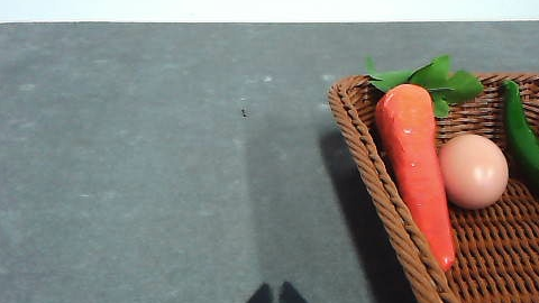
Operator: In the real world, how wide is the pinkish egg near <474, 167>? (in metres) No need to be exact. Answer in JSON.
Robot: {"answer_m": 0.04}
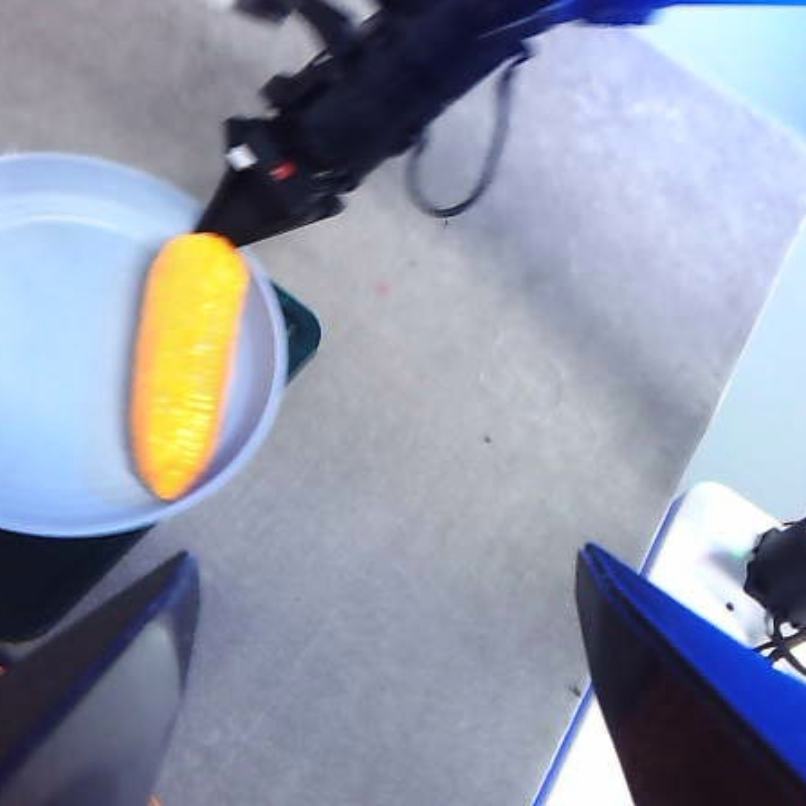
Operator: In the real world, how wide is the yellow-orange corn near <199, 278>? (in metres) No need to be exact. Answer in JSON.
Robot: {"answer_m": 0.05}
